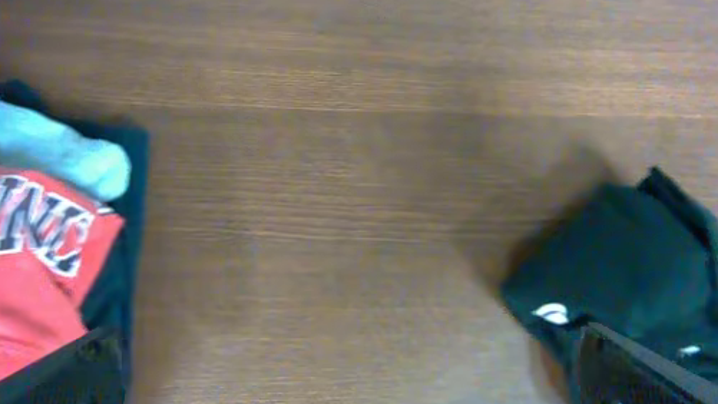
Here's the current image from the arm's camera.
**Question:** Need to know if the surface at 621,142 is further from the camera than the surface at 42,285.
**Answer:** Yes

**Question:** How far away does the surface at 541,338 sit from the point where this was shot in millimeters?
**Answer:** 357

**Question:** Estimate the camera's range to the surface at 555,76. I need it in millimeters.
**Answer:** 395

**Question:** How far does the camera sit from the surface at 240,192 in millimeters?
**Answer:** 359

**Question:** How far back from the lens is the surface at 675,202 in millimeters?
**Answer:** 331

